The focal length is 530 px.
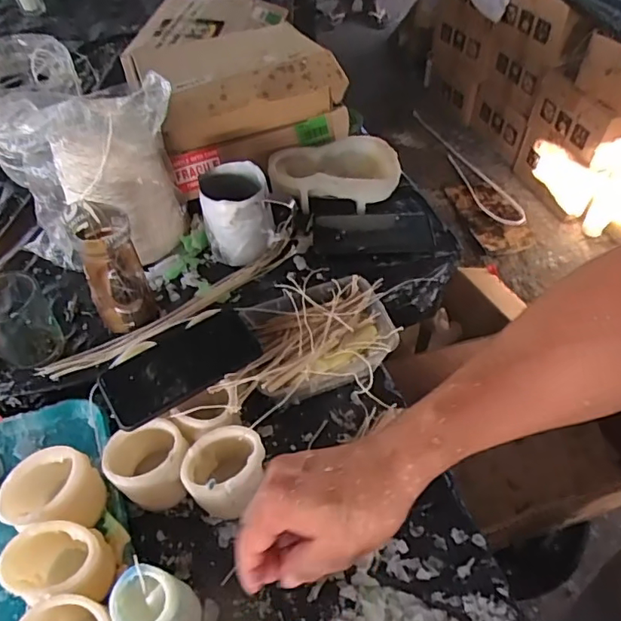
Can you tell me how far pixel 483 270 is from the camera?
143.3 cm

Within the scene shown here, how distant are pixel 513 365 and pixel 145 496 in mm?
363

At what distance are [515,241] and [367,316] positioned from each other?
1274 mm

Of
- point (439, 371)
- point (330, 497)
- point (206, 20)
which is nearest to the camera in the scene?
point (330, 497)

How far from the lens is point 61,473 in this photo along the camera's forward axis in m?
0.507

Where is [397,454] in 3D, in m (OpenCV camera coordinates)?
(0.056, 0.093, 0.345)

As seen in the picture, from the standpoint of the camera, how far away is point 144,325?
617mm

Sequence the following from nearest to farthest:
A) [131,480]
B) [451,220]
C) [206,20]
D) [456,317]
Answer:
[131,480], [206,20], [456,317], [451,220]

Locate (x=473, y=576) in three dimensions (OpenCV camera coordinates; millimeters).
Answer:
(152, 249, 505)

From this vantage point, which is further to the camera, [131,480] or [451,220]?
[451,220]

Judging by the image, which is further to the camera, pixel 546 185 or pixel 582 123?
pixel 546 185

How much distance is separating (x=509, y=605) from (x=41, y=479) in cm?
44.4

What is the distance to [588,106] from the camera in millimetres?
1548

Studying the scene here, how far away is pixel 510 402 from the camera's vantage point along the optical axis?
35.4 centimetres

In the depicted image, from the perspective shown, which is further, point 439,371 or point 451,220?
point 451,220

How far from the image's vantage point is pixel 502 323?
5.109 feet

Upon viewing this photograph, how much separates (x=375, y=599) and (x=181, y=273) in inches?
16.90

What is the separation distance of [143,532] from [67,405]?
168 millimetres

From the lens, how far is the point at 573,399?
35.7 cm

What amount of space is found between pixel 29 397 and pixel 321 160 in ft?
1.612

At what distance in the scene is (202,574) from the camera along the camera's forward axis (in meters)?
0.509

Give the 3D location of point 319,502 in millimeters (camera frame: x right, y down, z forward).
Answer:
(6, 121, 337)

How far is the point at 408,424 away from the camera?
14.02 inches
